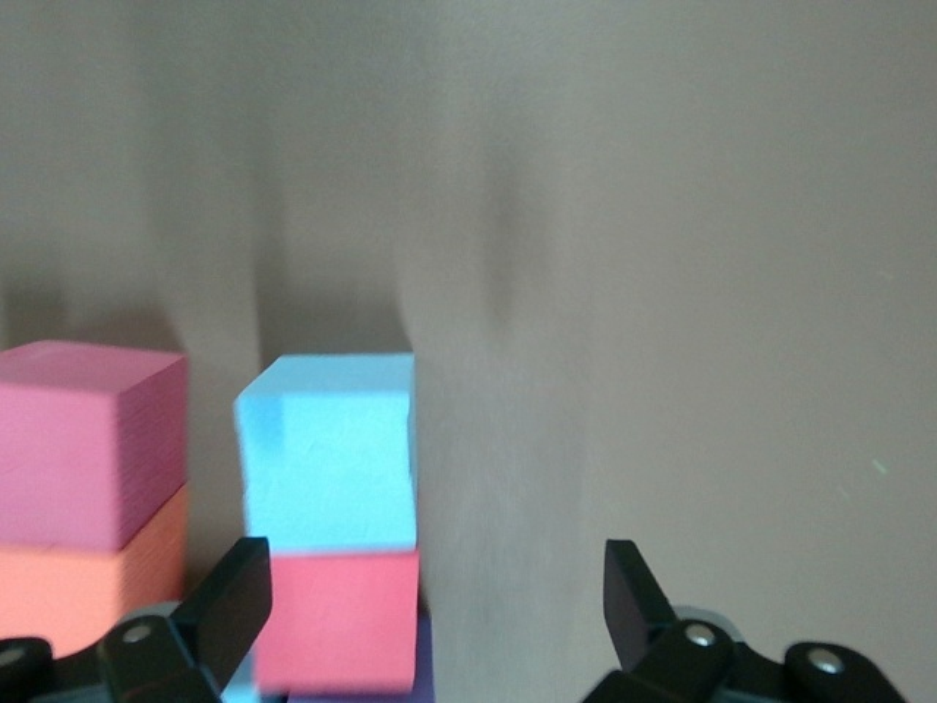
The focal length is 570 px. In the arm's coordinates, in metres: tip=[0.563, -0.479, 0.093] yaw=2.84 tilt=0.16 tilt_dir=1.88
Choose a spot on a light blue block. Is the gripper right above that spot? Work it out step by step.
Light blue block: at (330, 447)
Spot straight below the gripper: (430, 446)
Error right in the picture ≈ -0.033 m
Error up in the picture ≈ 0.026 m
Picture right, in the arm's axes = (cos(yaw), sin(yaw)) = (cos(2.84), sin(2.84)) = (-0.955, 0.297)
Picture up, in the arm's axes = (-sin(yaw), cos(yaw)) = (-0.297, -0.955)
Move = error right × picture right + error up × picture up = -0.033 × (-0.955, 0.297) + 0.026 × (-0.297, -0.955) = (0.024, -0.035) m
Target = tip + move = (0.563, -0.479) + (0.024, -0.035) = (0.587, -0.514) m
Length of the move = √(0.024² + (-0.035)²) = 0.042 m
Lined up (within 0.02 m)? 0.042 ≥ 0.02, so no
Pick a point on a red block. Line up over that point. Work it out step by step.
Red block: at (341, 615)
Spot straight below the gripper: (430, 446)
Error right in the picture ≈ -0.035 m
Error up in the picture ≈ -0.039 m
Picture right, in the arm's axes = (cos(yaw), sin(yaw)) = (cos(2.84), sin(2.84)) = (-0.955, 0.297)
Picture up, in the arm's axes = (-sin(yaw), cos(yaw)) = (-0.297, -0.955)
Move = error right × picture right + error up × picture up = -0.035 × (-0.955, 0.297) + (-0.039) × (-0.297, -0.955) = (0.045, 0.027) m
Target = tip + move = (0.563, -0.479) + (0.045, 0.027) = (0.608, -0.452) m
Length of the move = √(0.045² + 0.027²) = 0.052 m
Already lined up (within 0.02 m)? 0.052 ≥ 0.02, so no
